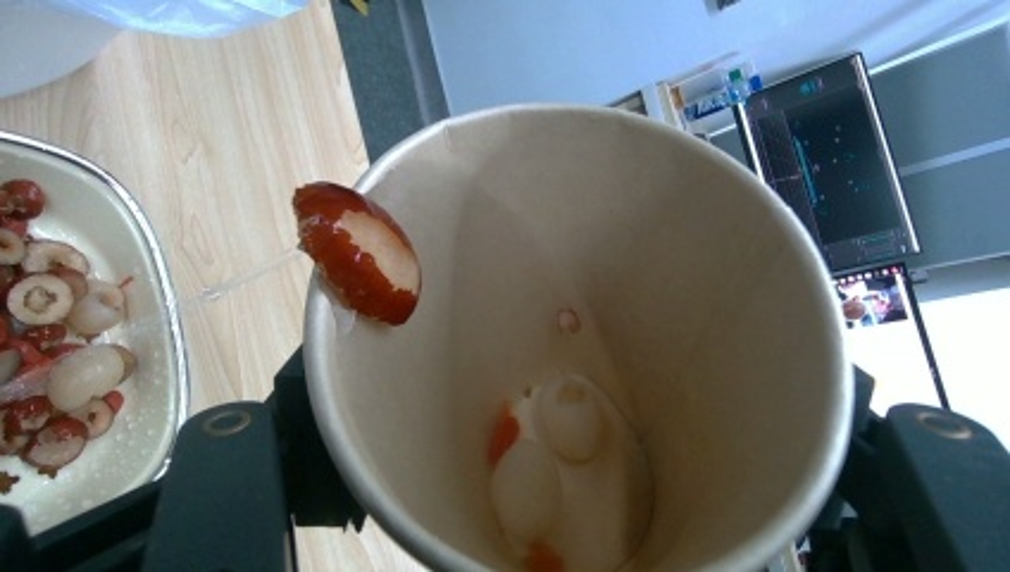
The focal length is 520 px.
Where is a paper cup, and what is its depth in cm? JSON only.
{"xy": [570, 208], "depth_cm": 12.6}
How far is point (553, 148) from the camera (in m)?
0.11
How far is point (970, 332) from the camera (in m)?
1.77
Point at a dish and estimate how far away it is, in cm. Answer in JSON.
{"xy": [94, 218], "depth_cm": 20.1}
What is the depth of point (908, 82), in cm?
168.3
